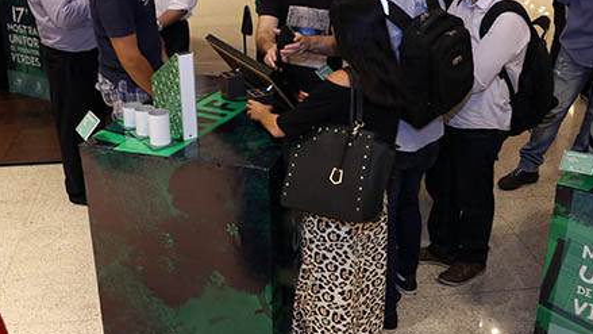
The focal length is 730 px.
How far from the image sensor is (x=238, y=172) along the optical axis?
2352mm

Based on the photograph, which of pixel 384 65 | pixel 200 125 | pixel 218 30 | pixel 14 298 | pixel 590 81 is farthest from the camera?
pixel 218 30

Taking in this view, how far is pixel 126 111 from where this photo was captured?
2.60 metres

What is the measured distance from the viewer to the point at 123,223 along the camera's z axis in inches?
101

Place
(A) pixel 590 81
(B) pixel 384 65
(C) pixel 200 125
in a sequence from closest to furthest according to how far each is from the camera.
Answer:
(B) pixel 384 65 < (C) pixel 200 125 < (A) pixel 590 81

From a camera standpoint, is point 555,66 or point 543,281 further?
point 555,66

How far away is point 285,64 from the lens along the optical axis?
3.50 m

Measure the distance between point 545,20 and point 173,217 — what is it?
1.79 meters

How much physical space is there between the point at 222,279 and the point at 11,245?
1752mm

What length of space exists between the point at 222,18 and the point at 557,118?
483 cm

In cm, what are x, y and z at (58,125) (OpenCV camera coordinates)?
(-137, -24, 411)

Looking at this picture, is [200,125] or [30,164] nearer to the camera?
[200,125]

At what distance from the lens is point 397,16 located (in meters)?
2.44

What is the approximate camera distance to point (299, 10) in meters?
3.37

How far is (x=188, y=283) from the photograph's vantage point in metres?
2.57

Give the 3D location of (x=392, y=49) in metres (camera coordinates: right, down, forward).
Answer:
(0.29, -0.36, 2.21)

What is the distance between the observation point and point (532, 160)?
4.38 metres

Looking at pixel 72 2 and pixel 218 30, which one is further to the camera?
pixel 218 30

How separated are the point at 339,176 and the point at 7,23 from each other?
14.3ft

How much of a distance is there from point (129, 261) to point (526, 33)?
1769mm

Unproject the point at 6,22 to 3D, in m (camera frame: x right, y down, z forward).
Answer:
(-2.31, -1.15, 5.60)

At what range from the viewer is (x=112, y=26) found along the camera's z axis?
10.1 feet

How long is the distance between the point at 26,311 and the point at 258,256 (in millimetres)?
1382
